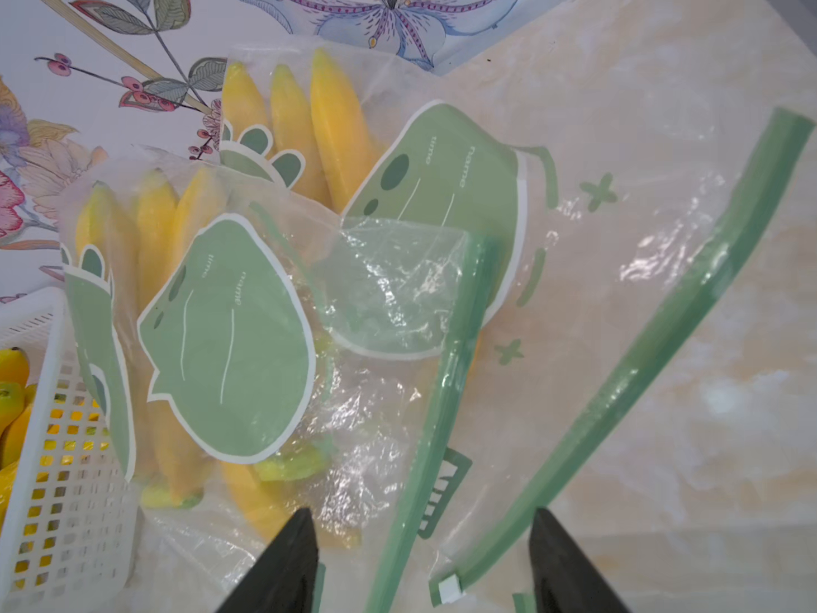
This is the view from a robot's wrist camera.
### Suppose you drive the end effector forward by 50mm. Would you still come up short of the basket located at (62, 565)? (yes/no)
yes

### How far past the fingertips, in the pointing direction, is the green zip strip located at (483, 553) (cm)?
7.9

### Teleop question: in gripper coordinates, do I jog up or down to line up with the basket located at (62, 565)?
down

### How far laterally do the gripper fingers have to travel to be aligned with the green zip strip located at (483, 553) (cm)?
3.1 to the right

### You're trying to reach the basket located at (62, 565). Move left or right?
left

